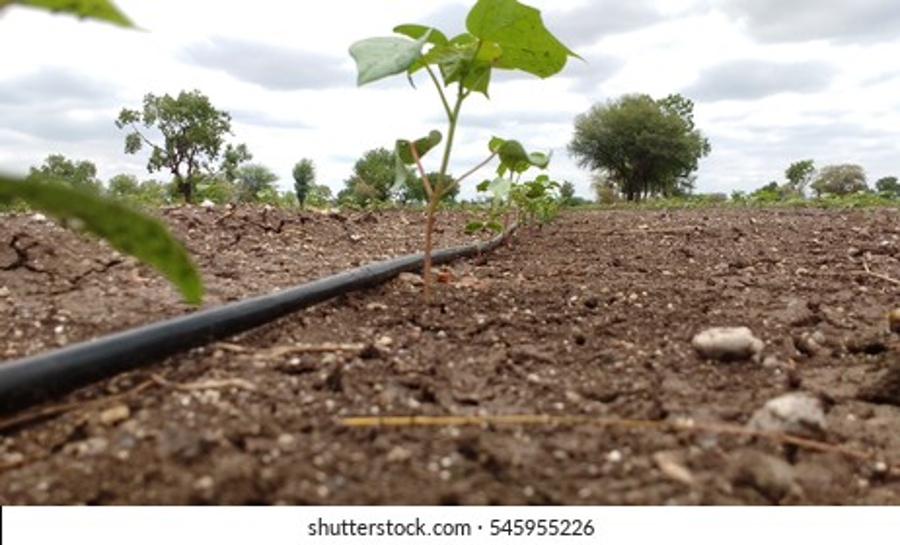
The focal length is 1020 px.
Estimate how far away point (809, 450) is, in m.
0.458
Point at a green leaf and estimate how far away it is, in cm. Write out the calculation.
Pixel: (384, 57)
Edges: (357, 65), (427, 41)
Size in the image = √((427 - 357)² + (65 - 41)²) = 74 px
Physical size ≈ 4.0 cm
Distance from the camera = focal length · physical size / size in the image = 1020 · 4.0 / 74 = 55.1 cm
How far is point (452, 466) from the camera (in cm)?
42.5
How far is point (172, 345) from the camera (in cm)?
51.1
